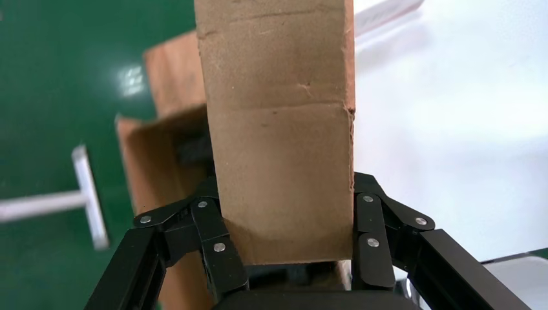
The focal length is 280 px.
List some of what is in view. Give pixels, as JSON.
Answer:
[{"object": "carton", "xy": [145, 161]}]

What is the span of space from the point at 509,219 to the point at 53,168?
1018mm

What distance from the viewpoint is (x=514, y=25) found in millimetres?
519

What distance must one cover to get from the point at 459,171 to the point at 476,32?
0.268m

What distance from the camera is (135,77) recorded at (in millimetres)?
617

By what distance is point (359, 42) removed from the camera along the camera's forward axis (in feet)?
1.826

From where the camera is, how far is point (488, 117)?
54.1cm

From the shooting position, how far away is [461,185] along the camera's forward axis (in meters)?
0.563

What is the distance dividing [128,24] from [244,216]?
65.2 centimetres

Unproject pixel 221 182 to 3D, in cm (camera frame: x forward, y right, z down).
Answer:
(11.7, -2.2, 1.0)

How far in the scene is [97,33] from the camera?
61.4cm

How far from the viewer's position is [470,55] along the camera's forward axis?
53.4 cm

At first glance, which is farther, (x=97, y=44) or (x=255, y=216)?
(x=97, y=44)

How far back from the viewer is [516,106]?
0.533m

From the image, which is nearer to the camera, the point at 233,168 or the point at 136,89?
the point at 233,168

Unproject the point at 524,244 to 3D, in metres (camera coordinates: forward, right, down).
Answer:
(0.561, 0.502, 0.173)

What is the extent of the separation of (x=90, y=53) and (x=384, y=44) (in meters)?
0.632
